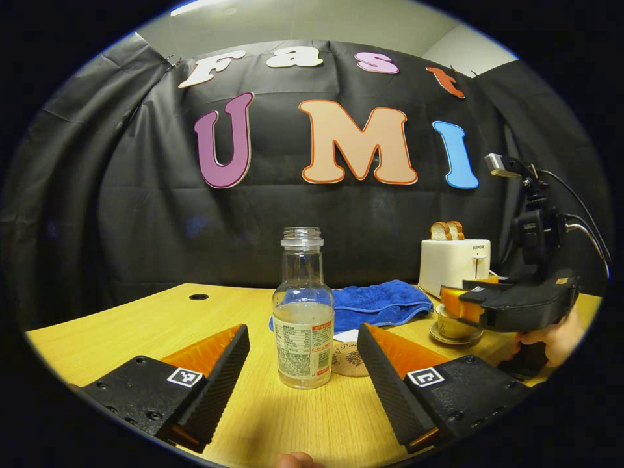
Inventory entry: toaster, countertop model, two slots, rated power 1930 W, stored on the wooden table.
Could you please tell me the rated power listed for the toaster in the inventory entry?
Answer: 1930 W
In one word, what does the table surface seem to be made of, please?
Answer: Wood
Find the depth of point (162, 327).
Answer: 288 millimetres.
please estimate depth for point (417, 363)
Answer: 81 millimetres.
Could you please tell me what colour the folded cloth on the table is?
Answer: The folded cloth is blue.
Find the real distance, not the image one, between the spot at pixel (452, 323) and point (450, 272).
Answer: 203 millimetres.
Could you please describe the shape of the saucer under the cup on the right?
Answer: The saucer is round.
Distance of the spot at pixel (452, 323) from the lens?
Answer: 214 millimetres.
